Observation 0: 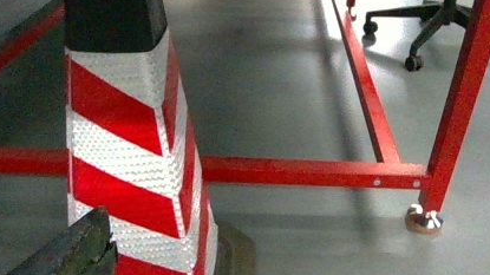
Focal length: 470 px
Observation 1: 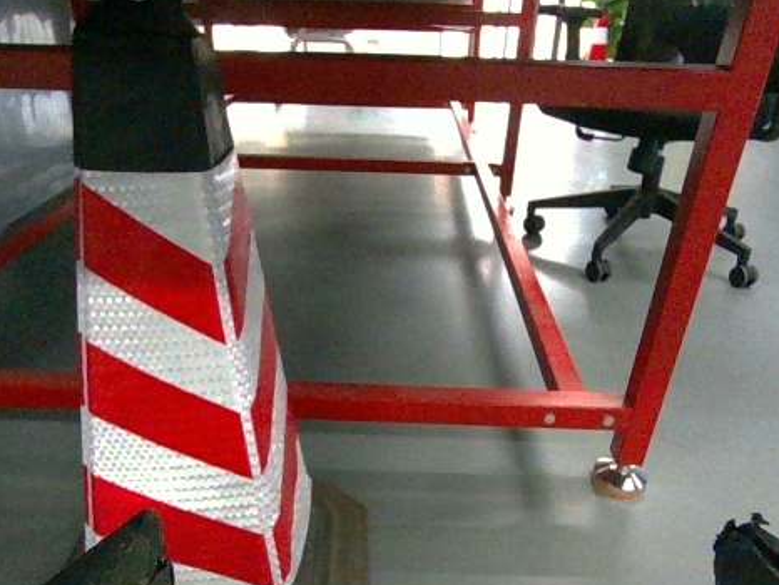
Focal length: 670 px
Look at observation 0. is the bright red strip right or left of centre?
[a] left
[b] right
[a]
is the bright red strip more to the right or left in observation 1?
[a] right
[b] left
[b]
